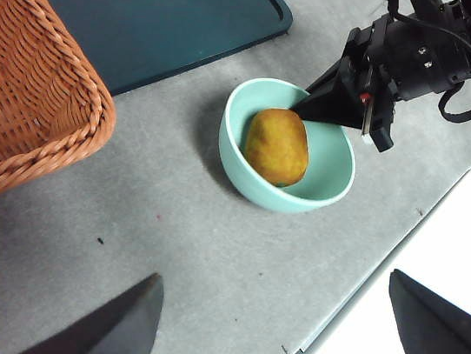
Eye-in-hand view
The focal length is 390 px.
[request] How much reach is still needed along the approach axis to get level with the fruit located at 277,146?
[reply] The fruit located at 277,146 is 204 mm ahead.
